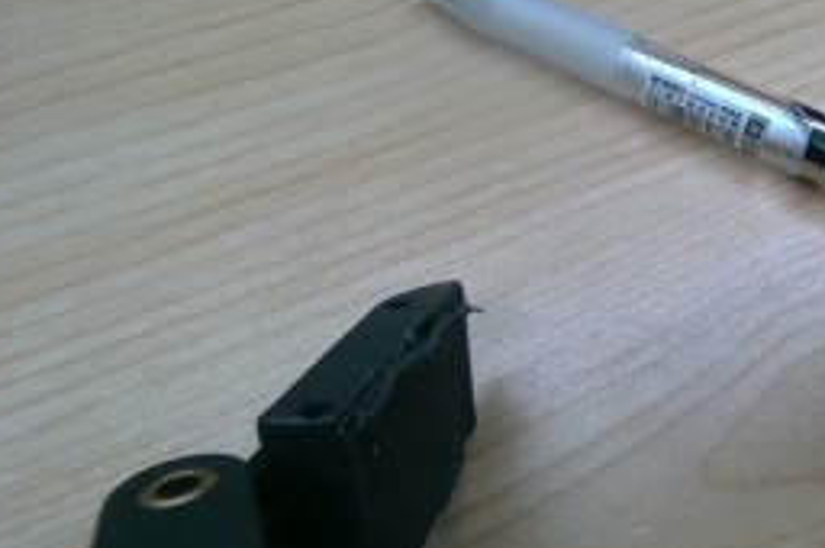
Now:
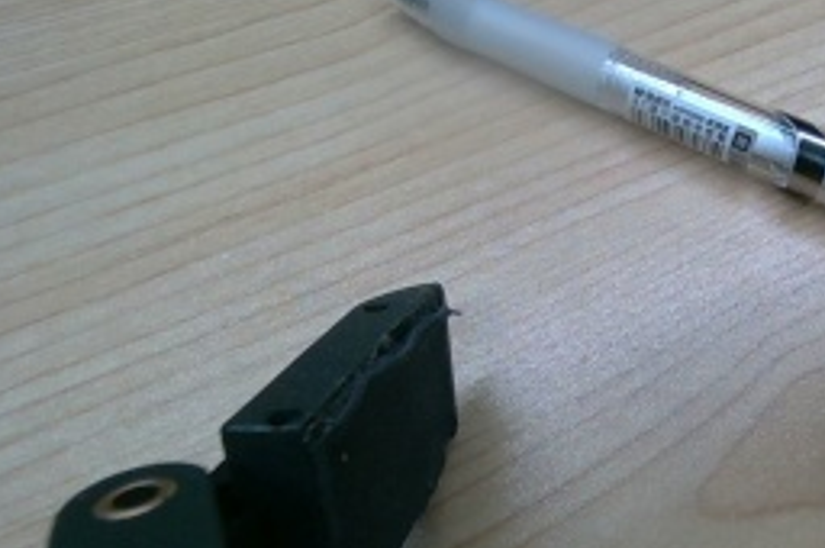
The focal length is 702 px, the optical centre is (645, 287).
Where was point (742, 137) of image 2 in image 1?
[755, 124]
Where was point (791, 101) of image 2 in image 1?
[805, 92]
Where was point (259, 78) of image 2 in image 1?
[289, 60]
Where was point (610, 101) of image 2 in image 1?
[628, 88]
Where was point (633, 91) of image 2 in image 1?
[649, 78]
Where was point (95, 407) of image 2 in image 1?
[126, 366]
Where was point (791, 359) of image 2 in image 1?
[797, 339]
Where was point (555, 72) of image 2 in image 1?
[575, 59]
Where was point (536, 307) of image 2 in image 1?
[551, 284]
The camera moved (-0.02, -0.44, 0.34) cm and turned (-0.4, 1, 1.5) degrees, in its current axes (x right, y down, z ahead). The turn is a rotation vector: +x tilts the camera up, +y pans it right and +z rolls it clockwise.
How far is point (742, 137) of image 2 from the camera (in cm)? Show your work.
In image 1: (755, 124)
Lens distortion: small
Without the rotation = (755, 124) rotated by (0.4, -1, -1.5) degrees = (738, 117)
Disparity in y = 117 - 137 = -20 px
Pixels from centre = 117 - 287 = -170 px
Depth = (focal length * move down - pixels from centre * move ahead) / disparity = (702 * (-0.44) - (-170) * 0.34) / (-20) = (-308.88 - (-57.8)) / (-20) = -251.08 / (-20) = 12.6 cm
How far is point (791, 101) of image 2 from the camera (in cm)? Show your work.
In image 1: (805, 92)
Lens distortion: small
Without the rotation = (805, 92) rotated by (0.4, -1, -1.5) degrees = (787, 83)
Disparity in y = 83 - 101 = -18 px
Pixels from centre = 83 - 287 = -204 px
Depth = (focal length * move down - pixels from centre * move ahead) / disparity = (702 * (-0.44) - (-204) * 0.34) / (-18) = (-308.88 - (-69.36)) / (-18) = -239.52 / (-18) = 13.3 cm
